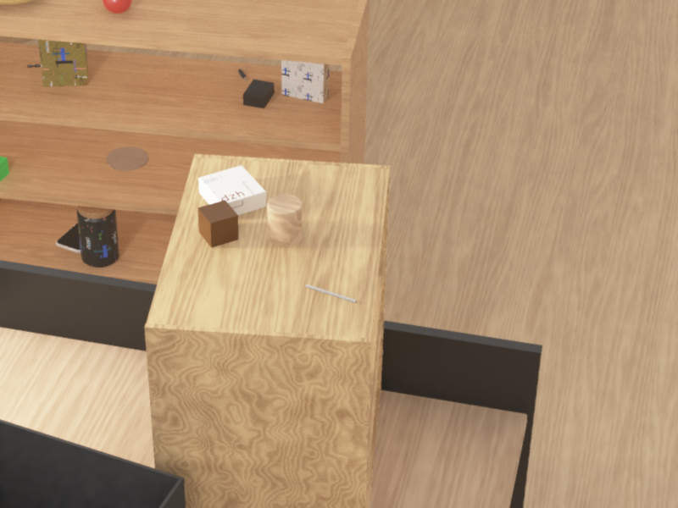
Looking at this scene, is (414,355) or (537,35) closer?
(414,355)

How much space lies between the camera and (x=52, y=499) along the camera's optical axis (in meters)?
2.33

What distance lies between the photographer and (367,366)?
2103mm

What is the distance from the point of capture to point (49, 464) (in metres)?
2.29

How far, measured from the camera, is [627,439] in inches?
155.22

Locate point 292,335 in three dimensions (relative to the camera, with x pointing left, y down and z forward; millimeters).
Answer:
(59, 105, 2087)

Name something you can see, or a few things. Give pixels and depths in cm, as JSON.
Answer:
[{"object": "cube", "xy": [218, 223], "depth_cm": 222.0}]

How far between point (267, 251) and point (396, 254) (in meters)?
2.32

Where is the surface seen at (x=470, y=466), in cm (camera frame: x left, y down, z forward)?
(-20.6, 33.2, 253.4)

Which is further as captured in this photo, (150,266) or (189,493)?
(150,266)

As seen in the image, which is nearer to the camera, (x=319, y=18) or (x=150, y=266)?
(x=319, y=18)

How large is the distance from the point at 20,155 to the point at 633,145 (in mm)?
2072

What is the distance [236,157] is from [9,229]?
5.190 feet

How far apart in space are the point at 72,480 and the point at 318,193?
0.54m

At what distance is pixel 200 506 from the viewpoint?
228.4 cm

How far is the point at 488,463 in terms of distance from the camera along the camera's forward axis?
8.335ft

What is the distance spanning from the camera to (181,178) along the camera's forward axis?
12.070ft

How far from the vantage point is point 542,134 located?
16.561ft
